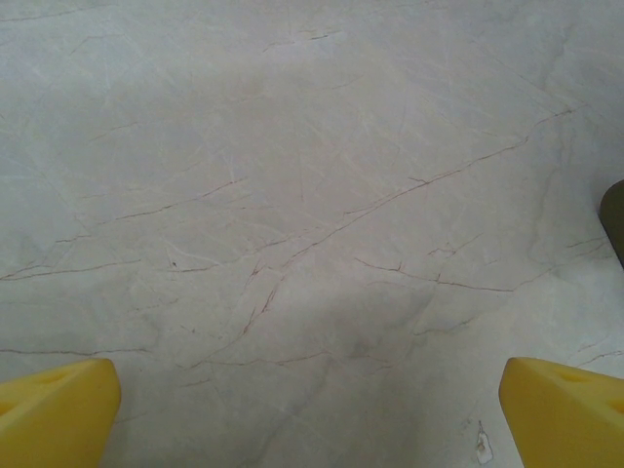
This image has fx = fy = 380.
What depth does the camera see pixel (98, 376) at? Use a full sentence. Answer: From the lens, pixel (98, 376) is about 8.5 centimeters away.
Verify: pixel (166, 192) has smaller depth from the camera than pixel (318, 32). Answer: yes
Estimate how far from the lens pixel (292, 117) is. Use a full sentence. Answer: The camera is separated from pixel (292, 117) by 14.8 centimeters.
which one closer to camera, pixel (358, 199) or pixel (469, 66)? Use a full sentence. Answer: Between pixel (358, 199) and pixel (469, 66), the one closer to the camera is pixel (358, 199).
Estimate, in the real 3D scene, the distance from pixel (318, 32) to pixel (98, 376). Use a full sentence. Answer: A straight line from pixel (318, 32) to pixel (98, 376) would be 15.6 centimeters long.
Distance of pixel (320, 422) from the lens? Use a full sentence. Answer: From where the picture was taken, pixel (320, 422) is about 11.1 centimeters away.
